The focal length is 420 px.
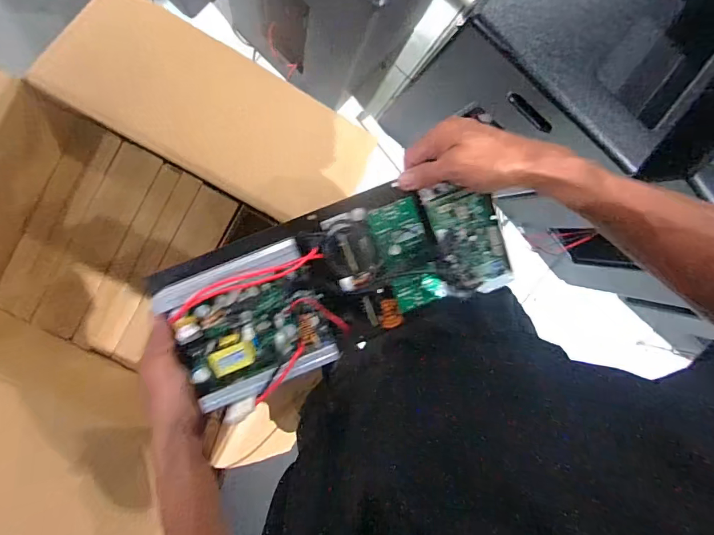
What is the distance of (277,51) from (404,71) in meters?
0.425

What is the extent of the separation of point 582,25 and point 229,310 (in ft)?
2.493

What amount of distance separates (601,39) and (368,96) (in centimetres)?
70.5

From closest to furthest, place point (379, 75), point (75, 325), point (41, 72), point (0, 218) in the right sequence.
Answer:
1. point (41, 72)
2. point (0, 218)
3. point (75, 325)
4. point (379, 75)

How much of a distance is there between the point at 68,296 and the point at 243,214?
0.338 meters

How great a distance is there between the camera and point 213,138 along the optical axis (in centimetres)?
64.2

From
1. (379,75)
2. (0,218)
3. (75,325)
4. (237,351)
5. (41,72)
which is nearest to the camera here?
(237,351)

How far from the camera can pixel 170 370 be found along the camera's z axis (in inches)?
15.32

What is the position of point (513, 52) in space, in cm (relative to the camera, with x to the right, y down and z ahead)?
(26.2, -36.2, 73.3)

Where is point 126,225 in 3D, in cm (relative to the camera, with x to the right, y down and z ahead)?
(-40.9, -7.5, 72.2)

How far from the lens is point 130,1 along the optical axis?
0.586 meters

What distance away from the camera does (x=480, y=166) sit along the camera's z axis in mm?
371

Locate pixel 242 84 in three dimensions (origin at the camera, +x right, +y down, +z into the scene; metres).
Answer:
(-0.180, -0.285, 0.650)

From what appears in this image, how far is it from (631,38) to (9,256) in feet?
3.628

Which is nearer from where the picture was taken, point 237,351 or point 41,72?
point 237,351

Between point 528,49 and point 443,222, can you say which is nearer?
point 443,222

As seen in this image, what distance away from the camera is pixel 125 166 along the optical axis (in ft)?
2.323

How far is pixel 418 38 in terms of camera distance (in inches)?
51.65

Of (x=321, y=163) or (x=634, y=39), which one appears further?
(x=634, y=39)

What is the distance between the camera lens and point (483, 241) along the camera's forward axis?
422 millimetres

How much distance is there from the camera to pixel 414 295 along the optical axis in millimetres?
429

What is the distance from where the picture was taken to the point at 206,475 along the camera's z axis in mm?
400

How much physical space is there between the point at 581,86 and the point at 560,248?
0.704m
